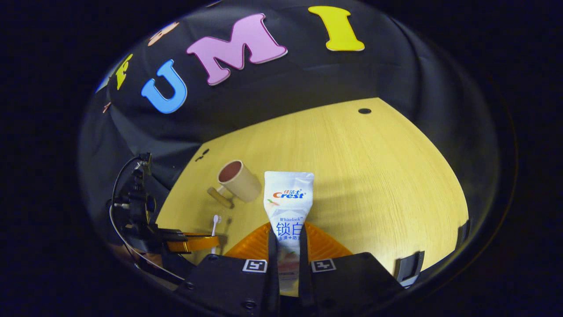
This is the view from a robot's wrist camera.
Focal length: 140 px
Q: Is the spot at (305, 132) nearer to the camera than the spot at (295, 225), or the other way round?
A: The spot at (295, 225)
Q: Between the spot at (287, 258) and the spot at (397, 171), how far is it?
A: Roughly 31.1 cm
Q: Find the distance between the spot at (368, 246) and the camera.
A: Roughly 16.9 cm
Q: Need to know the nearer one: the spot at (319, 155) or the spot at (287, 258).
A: The spot at (287, 258)
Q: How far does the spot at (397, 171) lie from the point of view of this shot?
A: Roughly 24.7 cm
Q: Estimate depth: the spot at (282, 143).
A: Roughly 51.2 cm
